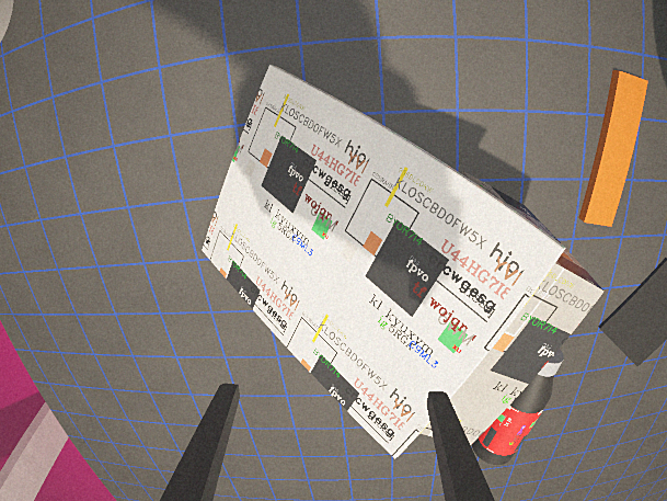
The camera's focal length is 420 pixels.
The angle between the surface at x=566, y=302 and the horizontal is 0°.
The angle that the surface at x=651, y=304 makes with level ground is 0°.
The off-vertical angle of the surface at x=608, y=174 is 90°.
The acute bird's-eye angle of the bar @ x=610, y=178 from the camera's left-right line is 86°.
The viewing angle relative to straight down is 26°.
